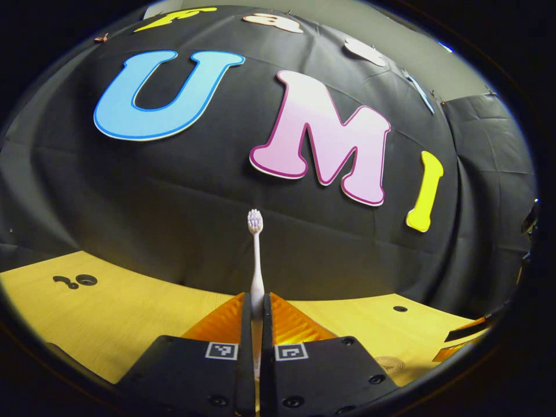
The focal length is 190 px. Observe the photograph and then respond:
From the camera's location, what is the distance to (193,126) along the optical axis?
298 millimetres

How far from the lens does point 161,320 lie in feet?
0.656

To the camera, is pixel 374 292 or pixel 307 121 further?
pixel 374 292

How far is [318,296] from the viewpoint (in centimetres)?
44.8

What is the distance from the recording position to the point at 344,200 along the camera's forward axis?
411 millimetres

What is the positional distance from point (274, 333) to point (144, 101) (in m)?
0.462

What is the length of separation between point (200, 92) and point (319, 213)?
1.278 ft

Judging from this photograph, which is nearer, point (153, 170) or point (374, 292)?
point (153, 170)

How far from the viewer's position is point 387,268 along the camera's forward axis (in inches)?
19.98

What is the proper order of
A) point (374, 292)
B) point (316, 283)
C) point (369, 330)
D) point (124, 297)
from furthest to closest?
point (374, 292)
point (316, 283)
point (369, 330)
point (124, 297)

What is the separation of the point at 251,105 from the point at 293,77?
0.158 meters

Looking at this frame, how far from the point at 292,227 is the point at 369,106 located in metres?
0.459

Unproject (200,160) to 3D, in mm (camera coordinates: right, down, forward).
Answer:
(-142, -103, 314)

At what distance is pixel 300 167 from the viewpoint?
36.8cm

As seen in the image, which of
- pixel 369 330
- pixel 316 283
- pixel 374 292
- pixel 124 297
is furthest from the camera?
pixel 374 292

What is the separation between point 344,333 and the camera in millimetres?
283

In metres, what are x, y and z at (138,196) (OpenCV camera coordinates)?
(-0.274, -0.030, 0.290)

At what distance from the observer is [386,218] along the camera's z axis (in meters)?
0.462

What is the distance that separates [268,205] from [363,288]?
43.1cm

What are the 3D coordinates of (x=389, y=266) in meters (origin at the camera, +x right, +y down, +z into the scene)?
(0.375, 0.212, 0.508)

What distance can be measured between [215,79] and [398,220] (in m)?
0.636

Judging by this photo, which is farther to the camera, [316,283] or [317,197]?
[316,283]

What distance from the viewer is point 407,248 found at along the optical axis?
52.0 centimetres
